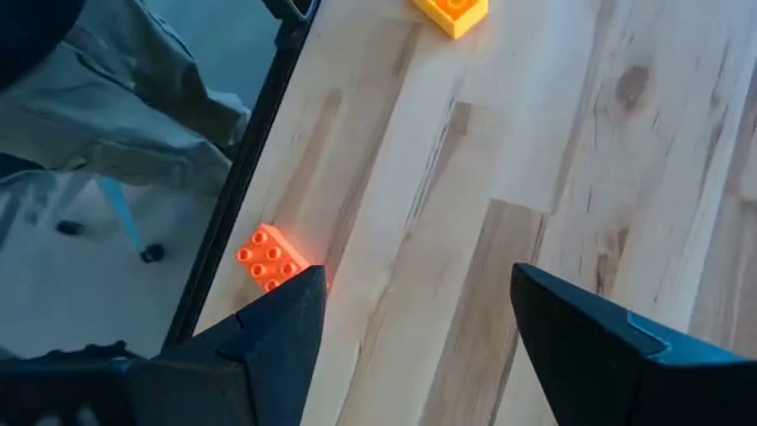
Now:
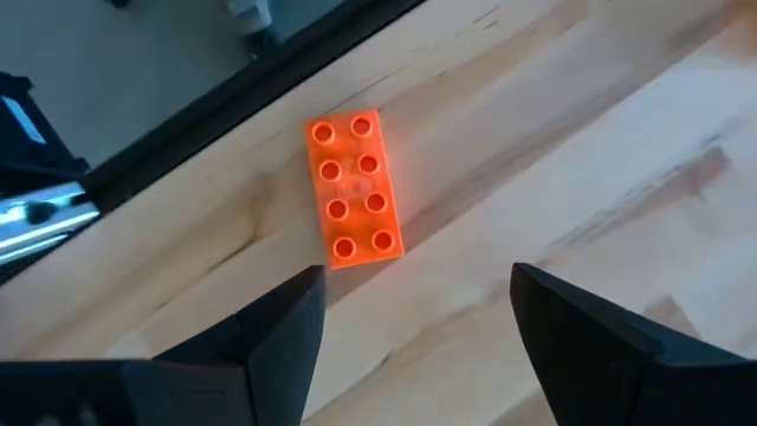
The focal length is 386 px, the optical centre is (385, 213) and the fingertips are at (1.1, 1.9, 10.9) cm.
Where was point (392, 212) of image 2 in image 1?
[299, 267]
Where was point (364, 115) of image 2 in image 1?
[258, 230]
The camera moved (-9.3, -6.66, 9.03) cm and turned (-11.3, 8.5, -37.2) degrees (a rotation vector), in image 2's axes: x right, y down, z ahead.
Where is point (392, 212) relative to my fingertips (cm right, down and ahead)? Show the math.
Same point in image 1: (299, 267)
Lens distortion: small
Corrected for the turn = (299, 267) rotated by (11.3, -8.5, 37.2) degrees = (248, 111)
Parallax in x = 248 - 392 = -144 px
Pixels from centre = 248 - 385 = -137 px
Depth = (focal length * move right - pixels from centre * move ahead) / parallax = (386 * (-9.3) - (-137) * 9.03) / (-144) = (-3589.8 - (-1237.11)) / (-144) = -2352.69 / (-144) = 16.3 cm
Right of the camera = (x - centre x) * depth / focal length = (392 - 385) * 16.3 / 386 = 0.3 cm
Down from the camera = (y - centre y) * depth / focal length = (212 - 213) * 16.3 / 386 = 0.0 cm
From the fingertips = (right, down, depth) - fingertips = (0.3, 0.0, 16.3) - (1.1, 1.9, 10.9) = (-0.8, -1.9, 5.4) cm
Between the fingers? no
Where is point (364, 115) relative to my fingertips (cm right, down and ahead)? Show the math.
Same point in image 1: (258, 230)
Lens distortion: small
Corrected for the turn = (258, 230) rotated by (11.3, -8.5, 37.2) degrees = (232, 50)
Parallax in x = 232 - 364 = -132 px
Pixels from centre = 232 - 385 = -153 px
Depth = (focal length * move right - pixels from centre * move ahead) / parallax = (386 * (-9.3) - (-153) * 9.03) / (-132) = (-3589.8 - (-1381.59)) / (-132) = -2208.21 / (-132) = 16.7 cm
Right of the camera = (x - centre x) * depth / focal length = (364 - 385) * 16.7 / 386 = -0.9 cm
Down from the camera = (y - centre y) * depth / focal length = (115 - 213) * 16.7 / 386 = -4.2 cm
From the fingertips = (right, down, depth) - fingertips = (-0.9, -4.2, 16.7) - (1.1, 1.9, 10.9) = (-2.0, -6.1, 5.8) cm
Between the fingers? no
